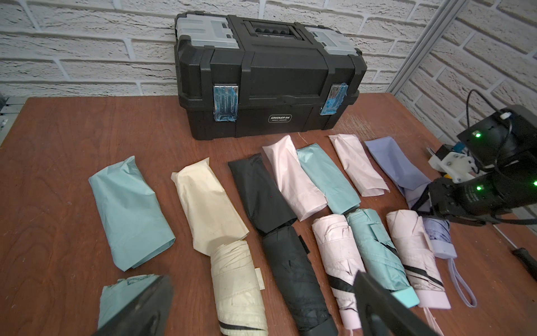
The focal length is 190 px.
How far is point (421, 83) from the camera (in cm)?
71.8
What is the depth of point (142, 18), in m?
0.416
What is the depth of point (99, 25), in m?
0.405
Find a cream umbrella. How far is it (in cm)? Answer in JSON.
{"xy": [238, 287], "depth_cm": 24.9}
